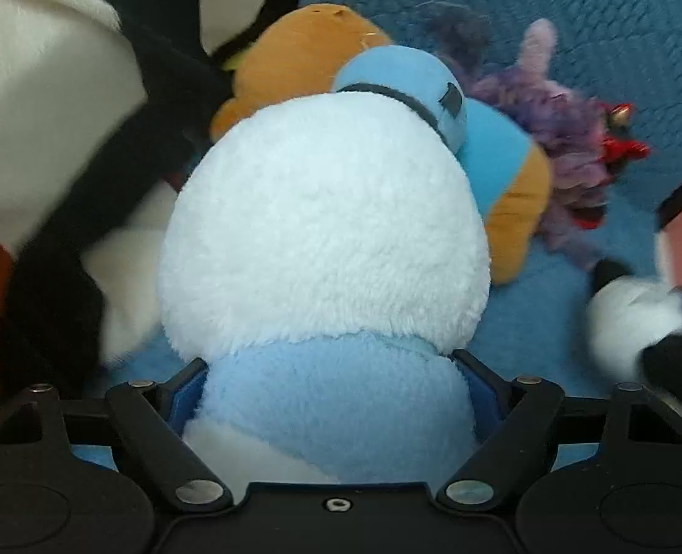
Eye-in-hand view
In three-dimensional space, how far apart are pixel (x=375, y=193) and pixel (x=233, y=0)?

22.6 cm

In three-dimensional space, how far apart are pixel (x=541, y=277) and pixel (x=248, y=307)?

24.6 cm

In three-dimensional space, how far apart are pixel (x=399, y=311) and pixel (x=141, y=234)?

17.8 cm

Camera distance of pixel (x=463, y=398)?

11.0 cm

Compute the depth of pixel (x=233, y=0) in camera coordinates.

25.8 cm

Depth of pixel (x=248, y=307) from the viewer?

11.2 cm

